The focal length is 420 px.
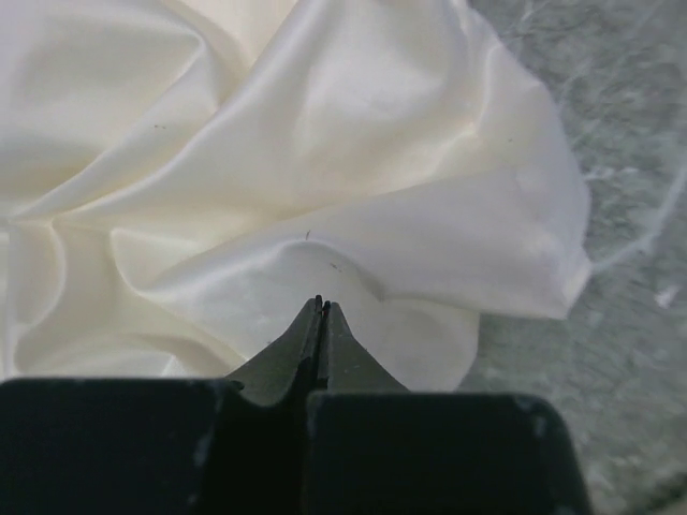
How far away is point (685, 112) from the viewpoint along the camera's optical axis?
9.94 inches

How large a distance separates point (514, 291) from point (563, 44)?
164 millimetres

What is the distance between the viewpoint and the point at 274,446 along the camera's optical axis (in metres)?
0.05

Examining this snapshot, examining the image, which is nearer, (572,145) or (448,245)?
(448,245)

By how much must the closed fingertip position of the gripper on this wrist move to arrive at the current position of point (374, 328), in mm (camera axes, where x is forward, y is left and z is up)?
(49, -21, -15)

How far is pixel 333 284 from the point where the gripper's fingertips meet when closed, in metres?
0.03

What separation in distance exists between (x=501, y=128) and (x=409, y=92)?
5.9 centimetres

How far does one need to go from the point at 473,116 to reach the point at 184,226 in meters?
0.17

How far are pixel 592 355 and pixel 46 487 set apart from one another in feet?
1.00

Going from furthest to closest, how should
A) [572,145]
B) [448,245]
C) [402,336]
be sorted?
[572,145], [402,336], [448,245]

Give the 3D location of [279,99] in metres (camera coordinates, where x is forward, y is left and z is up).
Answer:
(0.179, 0.027, 0.069)

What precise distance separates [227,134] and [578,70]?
20.8cm

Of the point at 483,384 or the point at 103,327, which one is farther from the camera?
the point at 483,384

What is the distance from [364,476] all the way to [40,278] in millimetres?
218

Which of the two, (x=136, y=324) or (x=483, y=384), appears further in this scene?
(x=483, y=384)

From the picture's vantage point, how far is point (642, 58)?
0.25 m

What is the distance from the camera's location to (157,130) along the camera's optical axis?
179 mm

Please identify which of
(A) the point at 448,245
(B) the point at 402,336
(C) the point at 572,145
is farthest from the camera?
(C) the point at 572,145

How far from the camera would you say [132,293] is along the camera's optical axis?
0.22 metres

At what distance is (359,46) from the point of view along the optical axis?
0.18m

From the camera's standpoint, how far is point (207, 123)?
175mm

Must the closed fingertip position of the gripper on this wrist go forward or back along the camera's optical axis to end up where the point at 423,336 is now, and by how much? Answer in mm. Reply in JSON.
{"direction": "forward", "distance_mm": 59}

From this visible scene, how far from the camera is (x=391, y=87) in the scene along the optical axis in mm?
193

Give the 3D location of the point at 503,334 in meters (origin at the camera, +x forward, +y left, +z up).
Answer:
(0.262, -0.101, -0.046)

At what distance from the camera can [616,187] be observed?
0.26m

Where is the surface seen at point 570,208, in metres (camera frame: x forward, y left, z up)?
(0.191, -0.105, 0.024)

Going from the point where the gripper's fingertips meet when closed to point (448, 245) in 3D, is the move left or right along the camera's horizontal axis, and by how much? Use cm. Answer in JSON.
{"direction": "right", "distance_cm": 4.9}
